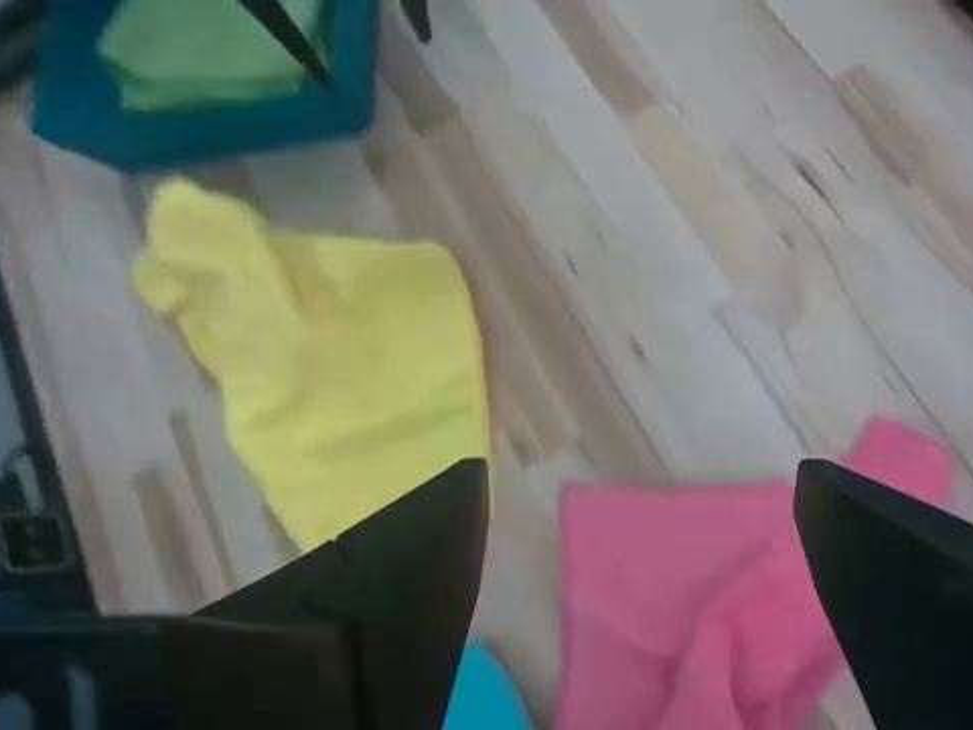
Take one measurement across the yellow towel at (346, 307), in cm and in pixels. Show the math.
Actual span ≈ 18.2 cm
Opposite edges: (219, 385), (443, 249)
Span in pixels = √((443 - 219)² + (385 - 249)²) = 262 px
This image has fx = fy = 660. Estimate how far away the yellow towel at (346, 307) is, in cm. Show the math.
Distance from the camera = focal length · actual span / span in pixels = 660 · 18.2 / 262 = 45.8 cm
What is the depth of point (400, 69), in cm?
51.4
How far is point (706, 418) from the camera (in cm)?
40.8
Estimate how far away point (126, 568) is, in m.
0.466
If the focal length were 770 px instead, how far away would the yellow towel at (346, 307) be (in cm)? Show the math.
Distance from the camera = focal length · actual span / span in pixels = 770 · 18.2 / 262 = 53.5 cm
